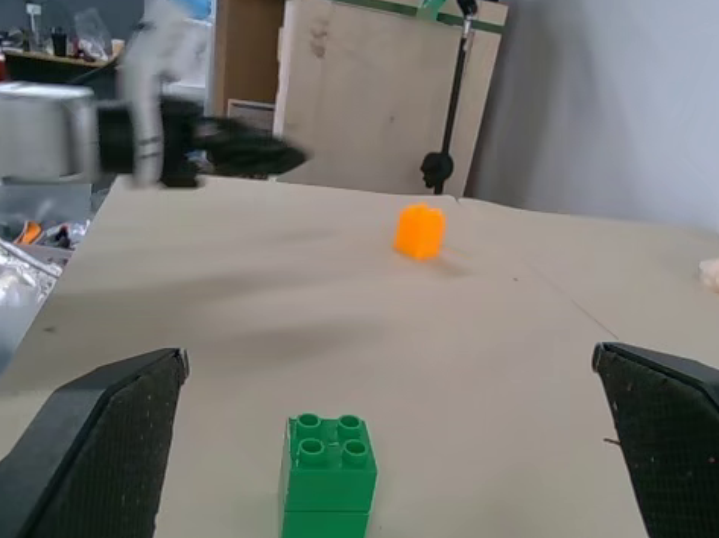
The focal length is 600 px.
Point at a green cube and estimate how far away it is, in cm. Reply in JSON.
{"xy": [330, 482], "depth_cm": 21.3}
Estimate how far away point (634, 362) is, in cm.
9.2
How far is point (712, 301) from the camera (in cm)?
57.8
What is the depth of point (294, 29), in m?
1.13
